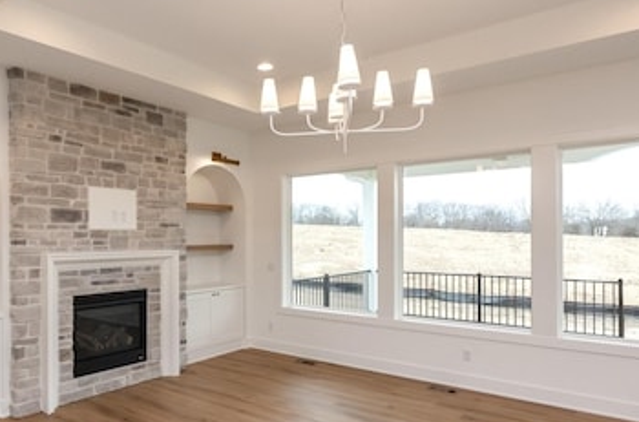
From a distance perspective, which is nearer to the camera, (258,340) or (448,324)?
(448,324)

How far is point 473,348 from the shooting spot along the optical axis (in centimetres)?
480

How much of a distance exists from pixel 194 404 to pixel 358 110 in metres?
3.55

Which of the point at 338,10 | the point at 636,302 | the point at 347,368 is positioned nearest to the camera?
the point at 338,10

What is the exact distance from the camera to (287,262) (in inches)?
248

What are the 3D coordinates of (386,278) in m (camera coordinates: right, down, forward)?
(0.71, 0.78, 5.39)

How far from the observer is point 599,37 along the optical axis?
12.5 ft

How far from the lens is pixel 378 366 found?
209 inches

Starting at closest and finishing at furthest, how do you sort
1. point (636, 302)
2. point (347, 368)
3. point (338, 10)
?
1. point (338, 10)
2. point (636, 302)
3. point (347, 368)

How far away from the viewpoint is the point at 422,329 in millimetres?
5084

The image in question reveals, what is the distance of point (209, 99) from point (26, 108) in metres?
1.74

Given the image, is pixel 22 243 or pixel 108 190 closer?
pixel 22 243

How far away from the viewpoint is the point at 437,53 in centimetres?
442

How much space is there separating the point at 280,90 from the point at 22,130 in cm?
261

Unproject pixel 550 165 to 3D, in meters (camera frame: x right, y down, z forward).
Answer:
(2.04, -0.38, 4.60)

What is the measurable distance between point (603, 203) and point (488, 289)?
1.31 meters

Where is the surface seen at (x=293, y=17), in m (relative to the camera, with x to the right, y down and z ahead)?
(-0.23, -1.48, 3.85)

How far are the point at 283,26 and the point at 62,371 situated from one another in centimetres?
357

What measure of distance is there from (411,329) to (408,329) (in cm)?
4

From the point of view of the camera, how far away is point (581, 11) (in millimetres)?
3879

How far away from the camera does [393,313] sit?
209 inches

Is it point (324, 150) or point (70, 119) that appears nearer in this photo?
point (70, 119)

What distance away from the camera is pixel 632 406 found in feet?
13.3
